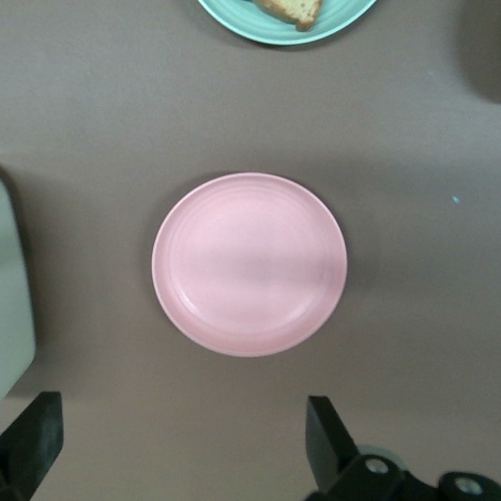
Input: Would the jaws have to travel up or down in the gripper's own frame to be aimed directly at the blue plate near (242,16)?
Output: up
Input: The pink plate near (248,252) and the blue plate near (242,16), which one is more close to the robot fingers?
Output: the pink plate
